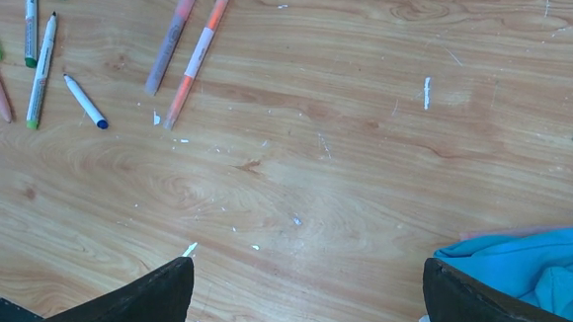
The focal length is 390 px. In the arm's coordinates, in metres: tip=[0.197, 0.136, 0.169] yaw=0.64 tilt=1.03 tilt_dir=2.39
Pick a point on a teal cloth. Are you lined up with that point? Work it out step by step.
Teal cloth: pixel (571, 272)
Where the gripper would land if it went straight down: (359, 267)
Error right in the picture: about 0.133 m
Error up in the picture: about -0.003 m
Picture right, in the arm's axes = (cos(yaw), sin(yaw)) = (cos(0.64), sin(0.64)) = (0.802, 0.597)
Picture up, in the arm's axes = (-sin(yaw), cos(yaw)) = (-0.597, 0.802)
Move = error right * picture right + error up * picture up = 0.133 * (0.802, 0.597) + (-0.003) * (-0.597, 0.802) = (0.108, 0.077) m
Target = tip + move = (0.197, 0.136) + (0.108, 0.077) = (0.305, 0.213) m
Distance to move = sqrt(0.108^2 + 0.077^2) = 0.133 m
Lined up (within 0.02 m)? 0.133 >= 0.02, so no
